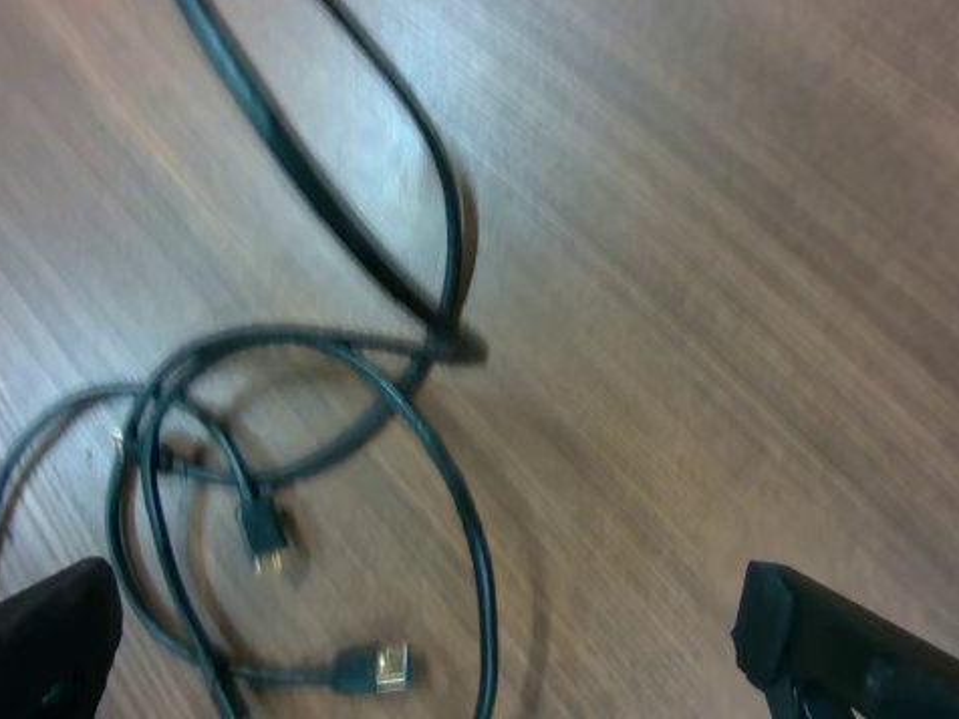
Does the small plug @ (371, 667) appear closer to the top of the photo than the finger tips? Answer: No.
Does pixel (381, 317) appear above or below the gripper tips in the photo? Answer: Above.
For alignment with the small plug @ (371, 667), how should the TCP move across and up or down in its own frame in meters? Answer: 0.025 m to the left and 0.129 m down.
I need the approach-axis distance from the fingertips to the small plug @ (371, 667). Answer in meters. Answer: 0.095 m.
